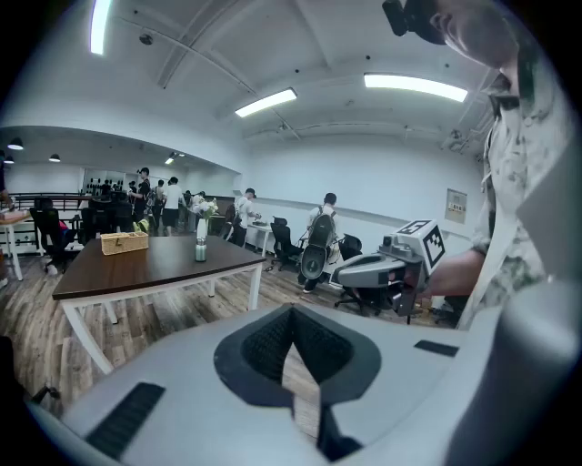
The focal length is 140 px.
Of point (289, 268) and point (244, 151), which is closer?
point (289, 268)

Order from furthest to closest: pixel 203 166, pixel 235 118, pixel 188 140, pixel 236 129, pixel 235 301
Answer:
pixel 203 166, pixel 236 129, pixel 235 118, pixel 188 140, pixel 235 301

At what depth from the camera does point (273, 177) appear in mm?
3339

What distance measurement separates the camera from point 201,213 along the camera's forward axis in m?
0.975

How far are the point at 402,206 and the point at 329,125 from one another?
2032 millimetres

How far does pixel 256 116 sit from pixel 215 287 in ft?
11.595

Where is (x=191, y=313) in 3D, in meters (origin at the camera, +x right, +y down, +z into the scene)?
(-1.005, 0.803, 1.112)

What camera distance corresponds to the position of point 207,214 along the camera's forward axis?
1.025 m

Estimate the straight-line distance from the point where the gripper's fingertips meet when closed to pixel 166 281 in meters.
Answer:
0.663

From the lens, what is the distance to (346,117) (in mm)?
1975

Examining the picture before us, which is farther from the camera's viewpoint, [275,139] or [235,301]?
[275,139]

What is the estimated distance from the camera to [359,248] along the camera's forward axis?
55.46 inches

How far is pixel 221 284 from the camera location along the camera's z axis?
1.823 meters

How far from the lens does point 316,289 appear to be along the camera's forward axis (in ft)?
7.098

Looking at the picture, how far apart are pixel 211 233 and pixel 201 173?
2.819 m

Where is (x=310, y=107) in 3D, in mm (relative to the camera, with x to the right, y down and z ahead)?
(396, -2434, 2050)

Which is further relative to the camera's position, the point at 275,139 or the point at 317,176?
the point at 275,139

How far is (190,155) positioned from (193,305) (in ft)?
10.008

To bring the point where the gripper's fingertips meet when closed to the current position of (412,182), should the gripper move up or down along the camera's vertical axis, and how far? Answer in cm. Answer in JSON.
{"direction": "up", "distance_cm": 100.3}

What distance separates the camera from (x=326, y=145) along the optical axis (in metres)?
2.636

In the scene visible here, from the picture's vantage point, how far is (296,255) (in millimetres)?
2743

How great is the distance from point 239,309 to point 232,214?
115.56 inches

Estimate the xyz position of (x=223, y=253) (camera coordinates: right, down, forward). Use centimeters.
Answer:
(-48.9, 13.5, 94.6)

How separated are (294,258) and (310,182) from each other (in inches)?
66.51

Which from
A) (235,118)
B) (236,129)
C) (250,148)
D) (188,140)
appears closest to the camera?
(188,140)

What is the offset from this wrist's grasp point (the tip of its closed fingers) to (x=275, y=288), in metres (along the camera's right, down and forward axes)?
(-0.217, 0.760, 1.875)

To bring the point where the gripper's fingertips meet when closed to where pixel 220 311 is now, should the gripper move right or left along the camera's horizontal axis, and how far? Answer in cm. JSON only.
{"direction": "left", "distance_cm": 75.7}
